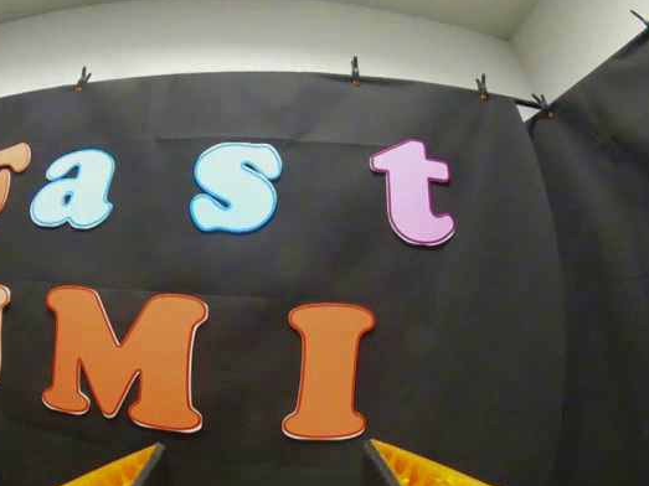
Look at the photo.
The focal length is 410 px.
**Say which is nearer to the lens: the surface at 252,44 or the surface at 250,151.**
surface at 250,151

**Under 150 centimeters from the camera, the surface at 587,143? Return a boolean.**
true

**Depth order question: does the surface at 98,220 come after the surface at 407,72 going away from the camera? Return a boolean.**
false

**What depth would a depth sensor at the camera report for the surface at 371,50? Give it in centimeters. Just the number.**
238.9

